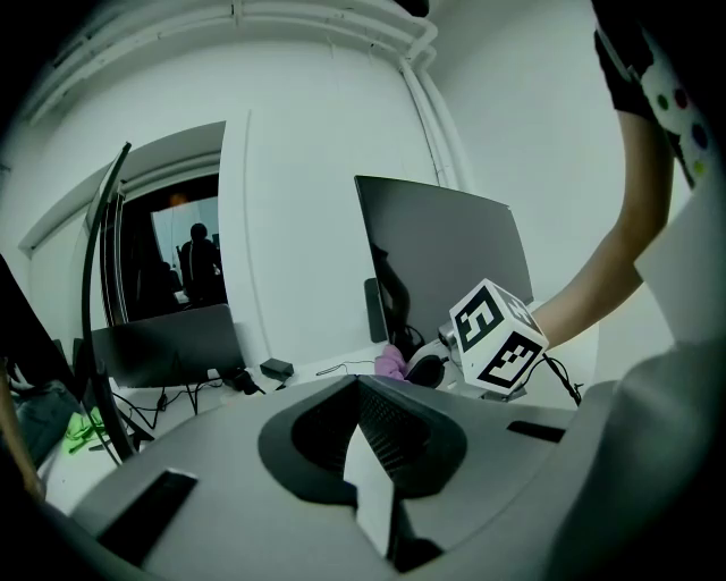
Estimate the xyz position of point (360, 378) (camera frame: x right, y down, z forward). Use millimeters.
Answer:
(-1, 56, 100)

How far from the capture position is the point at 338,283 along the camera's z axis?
0.681m

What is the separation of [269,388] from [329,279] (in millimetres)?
430

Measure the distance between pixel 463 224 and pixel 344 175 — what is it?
569mm

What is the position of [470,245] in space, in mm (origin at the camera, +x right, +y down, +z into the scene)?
(271, -109, 379)

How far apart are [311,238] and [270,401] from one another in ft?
2.105

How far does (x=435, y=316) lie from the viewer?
0.314 metres

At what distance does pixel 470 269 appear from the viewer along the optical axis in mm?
365

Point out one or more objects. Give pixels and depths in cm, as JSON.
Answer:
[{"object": "screen", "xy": [444, 250], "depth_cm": 34.5}]

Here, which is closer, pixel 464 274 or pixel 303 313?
pixel 464 274

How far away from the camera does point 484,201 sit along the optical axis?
0.442 m

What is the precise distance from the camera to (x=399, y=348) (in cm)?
28.3

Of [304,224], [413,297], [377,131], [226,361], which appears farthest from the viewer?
[377,131]

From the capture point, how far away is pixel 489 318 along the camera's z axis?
0.131m

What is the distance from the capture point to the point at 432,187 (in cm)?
36.7

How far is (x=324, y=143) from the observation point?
0.643 metres

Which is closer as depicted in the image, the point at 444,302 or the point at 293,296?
the point at 444,302

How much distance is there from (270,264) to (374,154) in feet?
2.410
